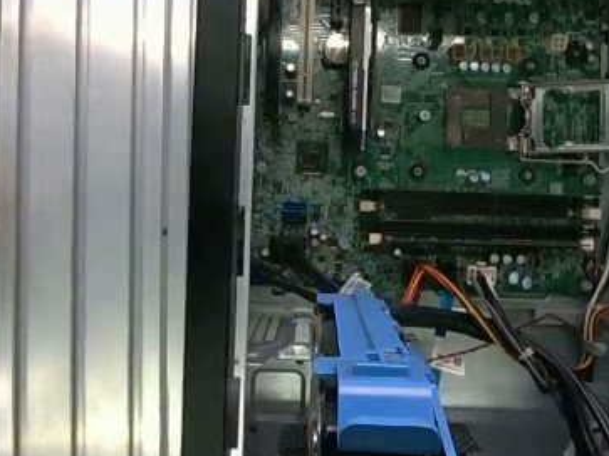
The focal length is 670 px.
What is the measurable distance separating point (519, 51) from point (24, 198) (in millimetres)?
354

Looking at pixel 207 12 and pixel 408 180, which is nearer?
pixel 207 12

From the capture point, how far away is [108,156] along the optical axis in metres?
0.47

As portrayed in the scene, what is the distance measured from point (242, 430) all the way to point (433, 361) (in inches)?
5.75

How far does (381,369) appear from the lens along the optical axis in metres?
0.14

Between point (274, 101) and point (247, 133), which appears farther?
point (274, 101)

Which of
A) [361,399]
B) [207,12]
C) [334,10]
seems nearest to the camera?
[361,399]

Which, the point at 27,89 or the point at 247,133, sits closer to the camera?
the point at 247,133

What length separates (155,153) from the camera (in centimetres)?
46.6

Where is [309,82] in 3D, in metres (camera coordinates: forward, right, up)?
(0.431, 0.003, 0.095)

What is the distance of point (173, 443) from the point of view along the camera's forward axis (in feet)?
1.54

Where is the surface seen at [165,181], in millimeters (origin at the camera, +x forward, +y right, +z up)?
(468, -97, 32)

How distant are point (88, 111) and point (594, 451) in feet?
1.28

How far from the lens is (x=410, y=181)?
0.45 meters

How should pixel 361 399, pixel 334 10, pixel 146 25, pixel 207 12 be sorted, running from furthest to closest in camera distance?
pixel 146 25
pixel 334 10
pixel 207 12
pixel 361 399

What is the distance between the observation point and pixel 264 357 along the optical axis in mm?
313

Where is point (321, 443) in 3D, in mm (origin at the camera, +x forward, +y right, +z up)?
(128, 3, -41)

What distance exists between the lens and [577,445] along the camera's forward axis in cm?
38.6

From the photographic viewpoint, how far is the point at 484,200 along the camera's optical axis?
0.44 m

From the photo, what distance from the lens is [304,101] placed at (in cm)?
43.1

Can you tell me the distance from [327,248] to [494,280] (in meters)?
0.11

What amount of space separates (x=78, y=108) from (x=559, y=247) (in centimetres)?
34.5

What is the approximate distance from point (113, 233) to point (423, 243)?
0.21 meters
